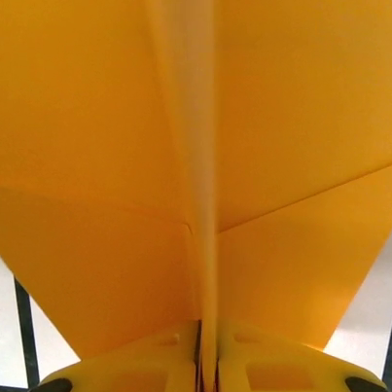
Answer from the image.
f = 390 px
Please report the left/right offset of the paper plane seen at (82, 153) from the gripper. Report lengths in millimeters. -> Left by 29 mm.
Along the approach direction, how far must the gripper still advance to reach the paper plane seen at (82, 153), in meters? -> 0.017 m.
